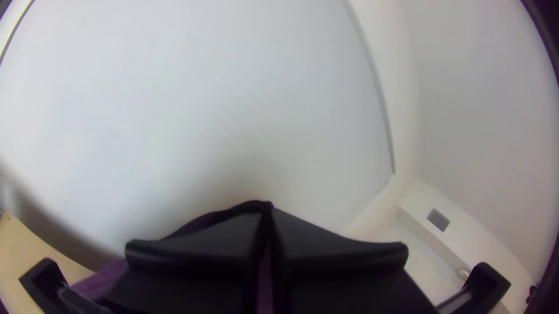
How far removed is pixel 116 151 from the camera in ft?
1.461

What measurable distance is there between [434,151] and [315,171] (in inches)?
45.82

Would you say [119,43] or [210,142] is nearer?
[119,43]

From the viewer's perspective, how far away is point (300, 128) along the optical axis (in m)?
0.672

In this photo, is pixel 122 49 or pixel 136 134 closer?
pixel 122 49

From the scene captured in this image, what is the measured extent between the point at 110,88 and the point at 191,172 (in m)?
0.345

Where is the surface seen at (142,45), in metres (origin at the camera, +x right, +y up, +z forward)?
(-0.305, 0.286, 0.368)

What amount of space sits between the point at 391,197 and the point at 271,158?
1222mm

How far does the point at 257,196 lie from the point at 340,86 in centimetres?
51.2

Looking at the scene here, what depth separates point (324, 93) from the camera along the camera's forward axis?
0.650 metres

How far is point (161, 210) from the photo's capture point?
57.8cm

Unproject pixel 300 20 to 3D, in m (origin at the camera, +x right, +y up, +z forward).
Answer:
(0.107, 0.427, 0.494)

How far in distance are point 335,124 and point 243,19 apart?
50.1 centimetres

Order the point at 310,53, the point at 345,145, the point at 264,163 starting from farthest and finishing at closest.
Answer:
the point at 345,145 > the point at 264,163 > the point at 310,53

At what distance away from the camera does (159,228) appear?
60.3cm

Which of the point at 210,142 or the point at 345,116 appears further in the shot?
the point at 345,116

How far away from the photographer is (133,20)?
1.063 ft

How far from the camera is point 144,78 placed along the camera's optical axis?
409 millimetres

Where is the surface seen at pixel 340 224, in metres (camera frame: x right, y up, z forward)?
(0.452, -0.382, 1.111)

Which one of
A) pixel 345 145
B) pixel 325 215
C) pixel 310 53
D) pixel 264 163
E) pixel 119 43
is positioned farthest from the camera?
pixel 325 215

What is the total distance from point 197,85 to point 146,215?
1.450ft

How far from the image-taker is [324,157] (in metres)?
0.787

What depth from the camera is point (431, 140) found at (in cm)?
110.6
